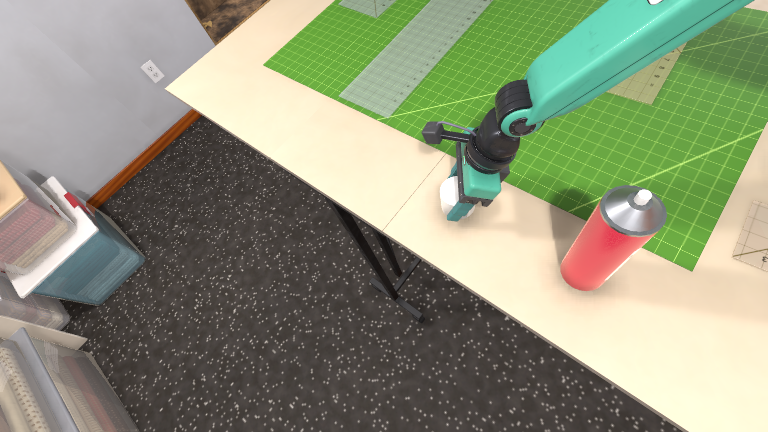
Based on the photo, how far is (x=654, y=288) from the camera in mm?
526

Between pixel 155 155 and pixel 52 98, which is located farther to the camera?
pixel 155 155

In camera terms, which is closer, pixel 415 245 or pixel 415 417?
pixel 415 245

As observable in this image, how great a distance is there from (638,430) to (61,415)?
6.382ft

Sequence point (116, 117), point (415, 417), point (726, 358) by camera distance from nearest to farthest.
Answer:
point (726, 358) < point (415, 417) < point (116, 117)

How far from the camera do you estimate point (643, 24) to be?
31.3 cm

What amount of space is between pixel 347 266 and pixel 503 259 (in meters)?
1.137

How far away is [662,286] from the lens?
1.722 feet

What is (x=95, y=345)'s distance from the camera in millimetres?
1723

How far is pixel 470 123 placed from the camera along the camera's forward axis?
28.92 inches

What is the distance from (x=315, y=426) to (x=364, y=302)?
49.8 cm

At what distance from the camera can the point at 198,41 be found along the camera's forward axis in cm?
215.7

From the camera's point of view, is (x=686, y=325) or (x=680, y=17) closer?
(x=680, y=17)

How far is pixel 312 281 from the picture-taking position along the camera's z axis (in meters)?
1.655

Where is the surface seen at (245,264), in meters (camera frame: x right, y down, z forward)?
(-0.681, 0.238, 1.770)

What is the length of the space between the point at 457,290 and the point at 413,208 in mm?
930

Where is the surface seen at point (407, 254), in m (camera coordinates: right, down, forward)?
(0.106, 0.174, 1.625)

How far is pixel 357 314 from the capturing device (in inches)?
60.62

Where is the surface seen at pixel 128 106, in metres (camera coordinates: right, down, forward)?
(-1.447, -0.620, 2.038)

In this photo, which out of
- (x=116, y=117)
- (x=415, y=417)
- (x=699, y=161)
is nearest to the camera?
(x=699, y=161)

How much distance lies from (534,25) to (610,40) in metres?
0.585

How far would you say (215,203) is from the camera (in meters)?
1.997

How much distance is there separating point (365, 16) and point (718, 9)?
848mm
